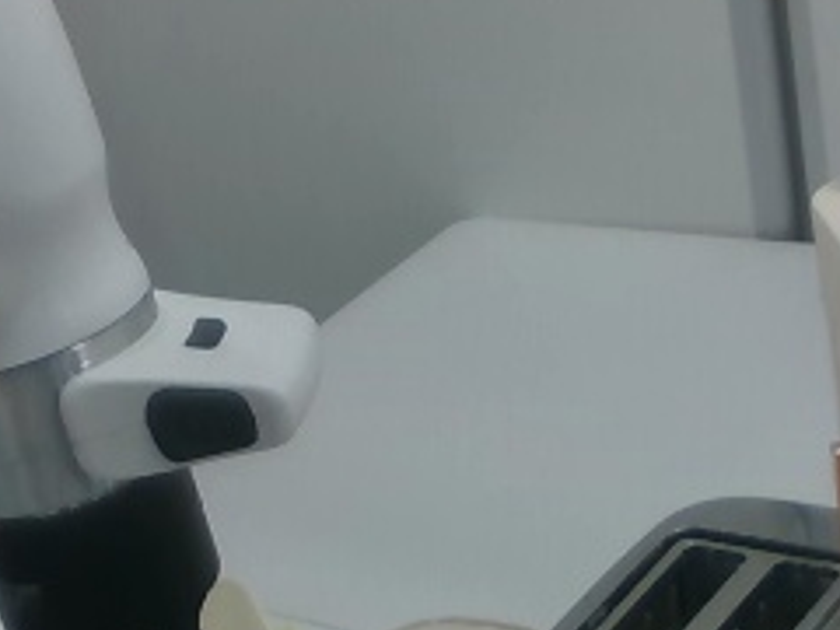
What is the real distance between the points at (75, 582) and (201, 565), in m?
0.04
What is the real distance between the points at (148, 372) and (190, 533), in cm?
6.9
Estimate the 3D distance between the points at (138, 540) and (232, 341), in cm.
6.9
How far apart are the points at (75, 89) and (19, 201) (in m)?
0.04
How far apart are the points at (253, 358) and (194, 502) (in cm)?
6.7
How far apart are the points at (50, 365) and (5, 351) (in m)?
0.01
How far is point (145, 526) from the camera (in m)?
0.66
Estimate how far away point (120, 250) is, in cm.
63.5
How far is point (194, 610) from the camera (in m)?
0.68
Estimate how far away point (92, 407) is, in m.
0.62
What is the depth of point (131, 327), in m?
0.63
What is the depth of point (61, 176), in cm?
60.5
